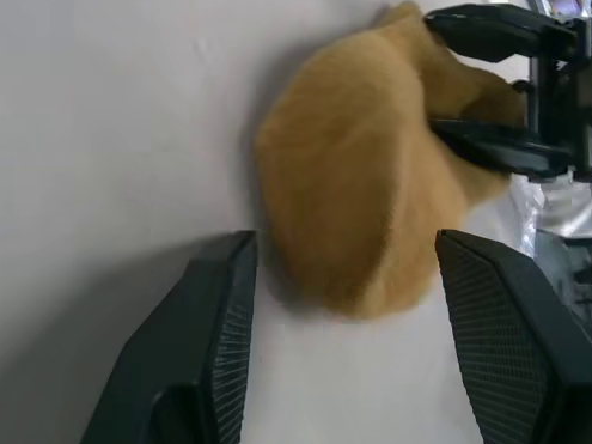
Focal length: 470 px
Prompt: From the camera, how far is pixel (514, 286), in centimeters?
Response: Estimated at 7.1 centimeters.

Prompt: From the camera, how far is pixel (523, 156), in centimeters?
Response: Estimated at 18.7 centimeters.

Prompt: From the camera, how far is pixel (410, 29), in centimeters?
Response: Estimated at 18.0 centimeters.

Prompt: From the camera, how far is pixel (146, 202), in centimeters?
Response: Estimated at 8.9 centimeters.

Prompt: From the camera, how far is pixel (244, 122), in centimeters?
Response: Estimated at 11.3 centimeters.

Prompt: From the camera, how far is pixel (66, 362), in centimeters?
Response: Estimated at 7.3 centimeters.

